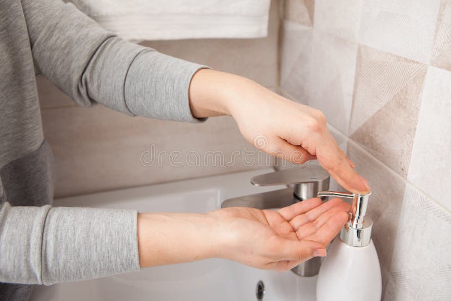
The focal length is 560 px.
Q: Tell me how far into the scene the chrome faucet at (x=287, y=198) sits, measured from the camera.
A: around 29.2 in
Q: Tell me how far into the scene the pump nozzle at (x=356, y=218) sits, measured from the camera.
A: around 23.9 in
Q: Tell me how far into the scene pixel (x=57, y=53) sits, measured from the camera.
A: around 28.5 in
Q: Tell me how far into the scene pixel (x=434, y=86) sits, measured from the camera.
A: around 22.2 in
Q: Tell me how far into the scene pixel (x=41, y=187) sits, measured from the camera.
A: around 29.6 in
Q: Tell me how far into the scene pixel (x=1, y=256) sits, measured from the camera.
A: around 21.2 in
